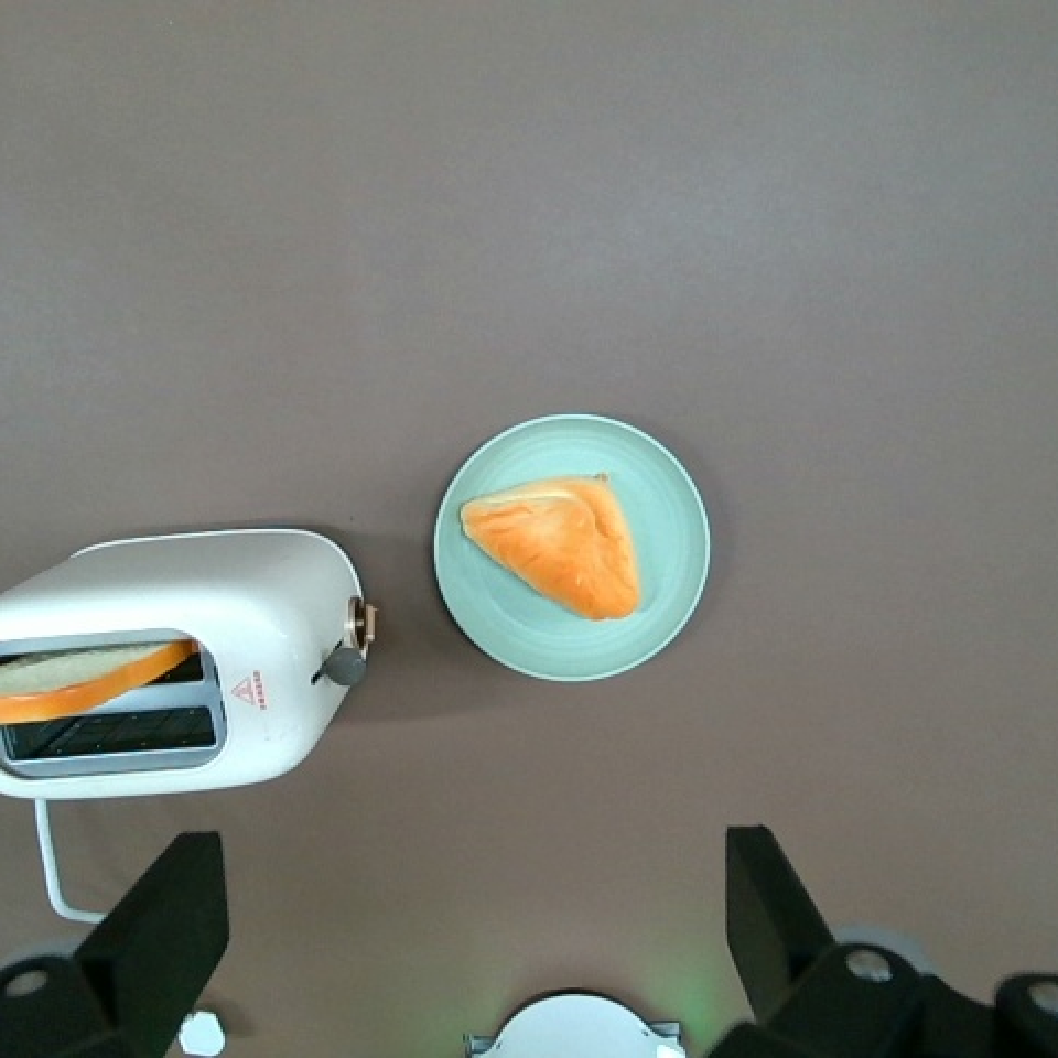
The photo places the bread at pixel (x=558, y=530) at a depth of 59.0 cm.
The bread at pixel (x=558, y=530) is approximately 9.5 cm in width.
